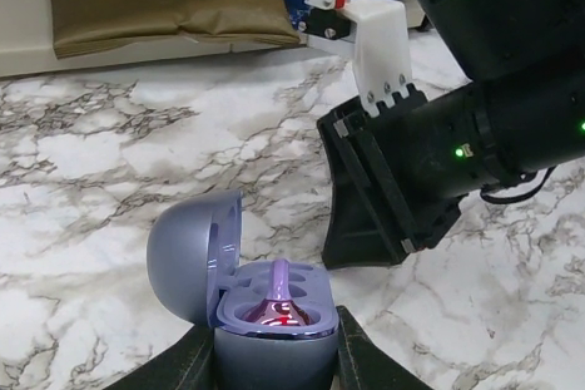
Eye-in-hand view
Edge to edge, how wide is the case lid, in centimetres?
2.6 centimetres

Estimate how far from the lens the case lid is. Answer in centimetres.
12.4 centimetres

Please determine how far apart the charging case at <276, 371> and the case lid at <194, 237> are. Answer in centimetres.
4.6 centimetres

